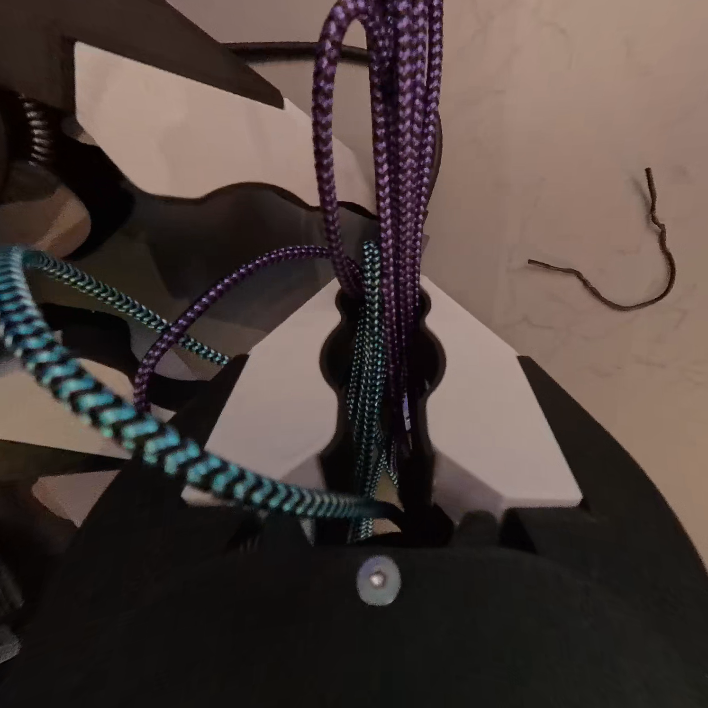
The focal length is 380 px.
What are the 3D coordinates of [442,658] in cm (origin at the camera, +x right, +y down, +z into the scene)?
(1.0, 3.4, 4.6)

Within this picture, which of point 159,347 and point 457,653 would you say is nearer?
point 457,653

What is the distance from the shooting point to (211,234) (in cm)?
16.3

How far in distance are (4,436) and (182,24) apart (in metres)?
0.098

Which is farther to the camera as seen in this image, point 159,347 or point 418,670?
point 159,347

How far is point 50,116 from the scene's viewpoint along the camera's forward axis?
7.4cm

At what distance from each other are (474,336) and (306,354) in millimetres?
44

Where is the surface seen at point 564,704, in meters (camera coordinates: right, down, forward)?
(0.022, 0.036, 0.042)

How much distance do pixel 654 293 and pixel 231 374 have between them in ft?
0.496

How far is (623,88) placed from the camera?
117mm

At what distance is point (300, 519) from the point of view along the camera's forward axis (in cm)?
6.9

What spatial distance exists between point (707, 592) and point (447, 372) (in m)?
0.053

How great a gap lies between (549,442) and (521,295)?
3.48 inches

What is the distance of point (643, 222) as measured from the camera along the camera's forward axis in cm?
12.8

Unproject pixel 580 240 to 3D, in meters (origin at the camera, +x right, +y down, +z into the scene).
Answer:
(0.086, -0.043, 0.135)

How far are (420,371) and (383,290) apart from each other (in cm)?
2.6

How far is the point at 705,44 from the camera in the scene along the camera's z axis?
0.109m

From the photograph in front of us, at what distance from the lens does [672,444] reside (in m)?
0.150

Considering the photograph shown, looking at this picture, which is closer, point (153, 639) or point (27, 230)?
point (153, 639)

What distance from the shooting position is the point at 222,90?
0.081 m

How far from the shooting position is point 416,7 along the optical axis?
0.221 ft
